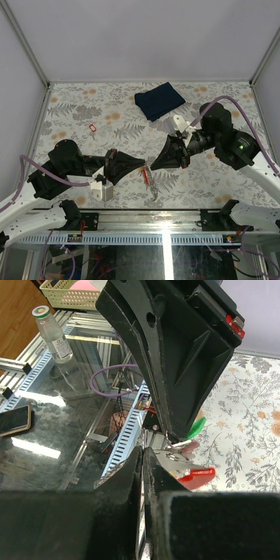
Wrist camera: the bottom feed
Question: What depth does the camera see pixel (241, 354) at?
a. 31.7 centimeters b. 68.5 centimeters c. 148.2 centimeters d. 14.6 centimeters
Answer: b

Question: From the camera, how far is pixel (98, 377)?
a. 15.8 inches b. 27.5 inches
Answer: b

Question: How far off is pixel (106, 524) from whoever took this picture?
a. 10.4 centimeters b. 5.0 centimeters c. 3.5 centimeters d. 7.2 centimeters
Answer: c

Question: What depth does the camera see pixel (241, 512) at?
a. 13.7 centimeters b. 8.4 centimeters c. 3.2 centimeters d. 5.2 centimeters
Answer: c

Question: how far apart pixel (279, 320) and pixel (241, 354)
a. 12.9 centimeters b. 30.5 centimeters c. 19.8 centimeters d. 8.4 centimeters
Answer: a

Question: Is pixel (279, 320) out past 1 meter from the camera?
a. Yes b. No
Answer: b

